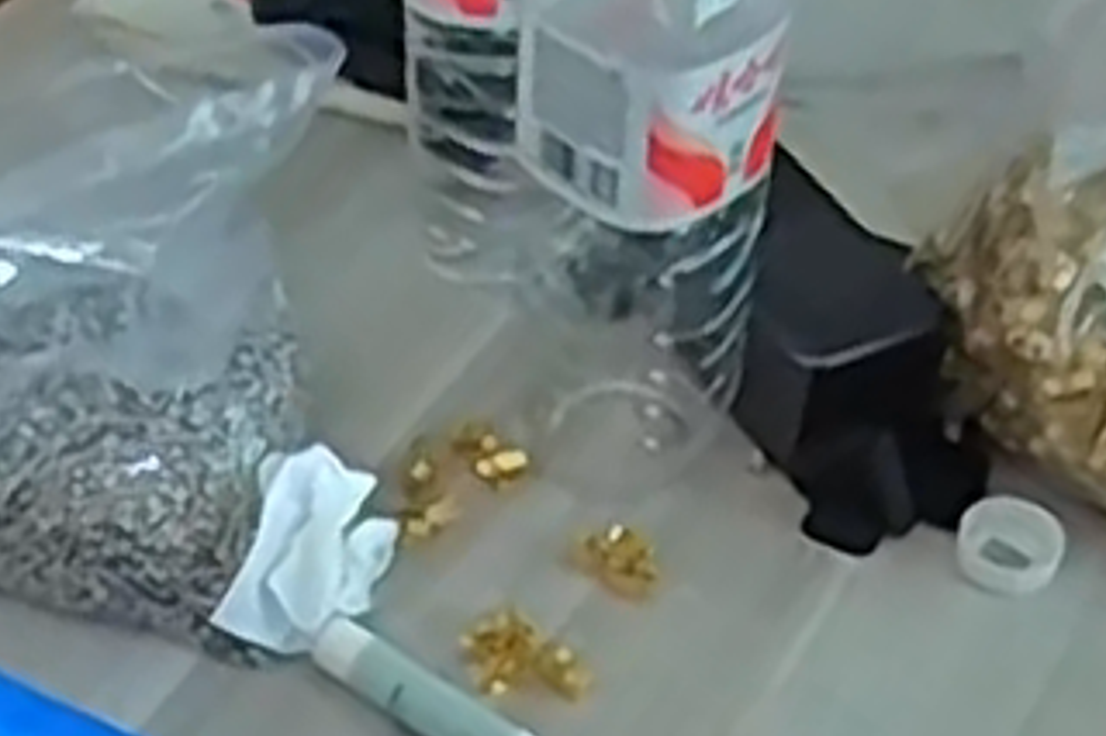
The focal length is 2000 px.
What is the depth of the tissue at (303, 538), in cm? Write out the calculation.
Endpoints: (337, 456), (261, 654)
Physical size ≈ 5.9 cm
Size in the image = √((337 − 261)² + (654 − 456)²) = 212 px
Depth = focal length × physical size ÷ size in the image = 2000 × 5.9 ÷ 212 = 55.7 cm
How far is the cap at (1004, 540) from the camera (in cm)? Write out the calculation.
Endpoints: (955, 546), (1066, 547)
Physical size ≈ 3.3 cm
Size in the image = √((1066 − 955)² + (547 − 546)²) = 111 px
Depth = focal length × physical size ÷ size in the image = 2000 × 3.3 ÷ 111 = 59.5 cm
